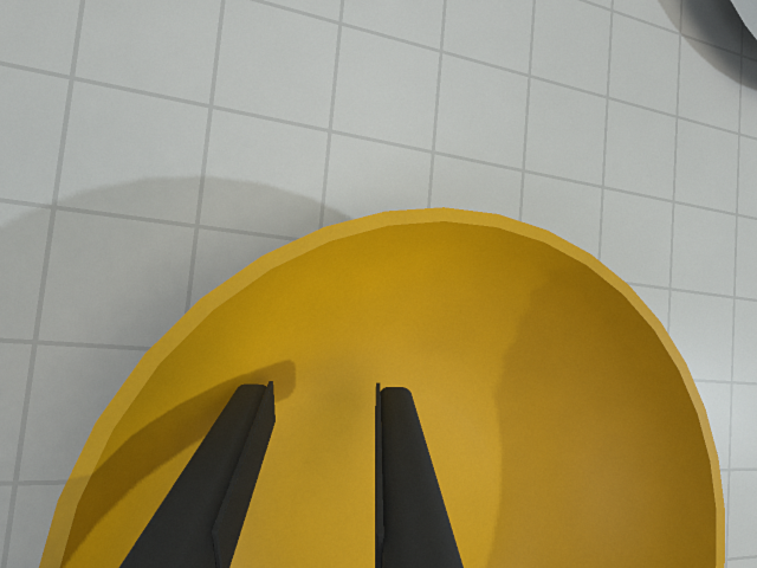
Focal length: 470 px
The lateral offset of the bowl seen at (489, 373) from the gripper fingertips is 4.6 cm right.
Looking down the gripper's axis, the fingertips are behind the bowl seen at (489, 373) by 2.8 cm.
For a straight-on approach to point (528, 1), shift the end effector 6.3 cm right and 9.7 cm up.
